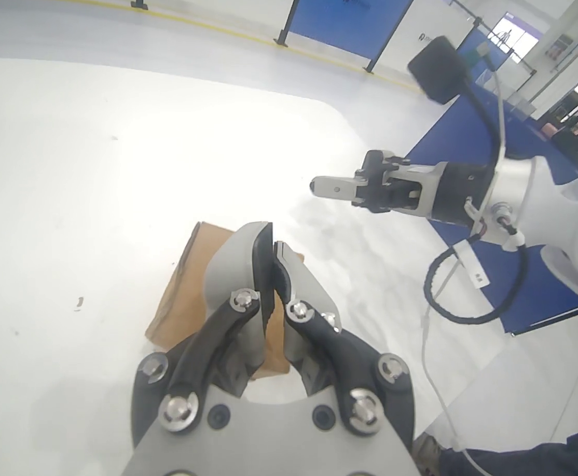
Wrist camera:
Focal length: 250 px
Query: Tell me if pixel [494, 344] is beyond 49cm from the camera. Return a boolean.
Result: False
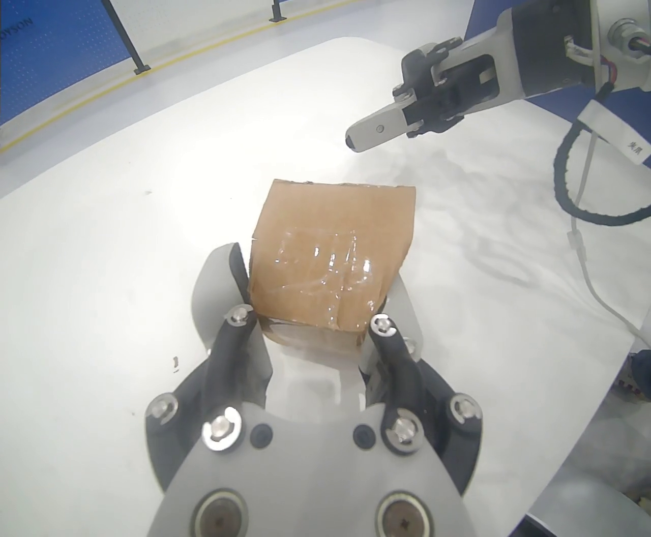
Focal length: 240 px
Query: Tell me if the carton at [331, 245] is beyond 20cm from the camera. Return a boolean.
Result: False
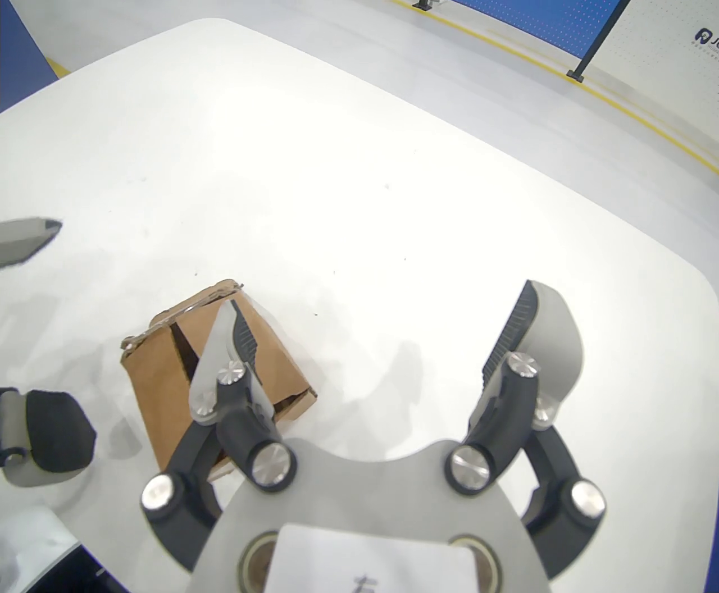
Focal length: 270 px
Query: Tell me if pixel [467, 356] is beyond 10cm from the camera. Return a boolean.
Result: True
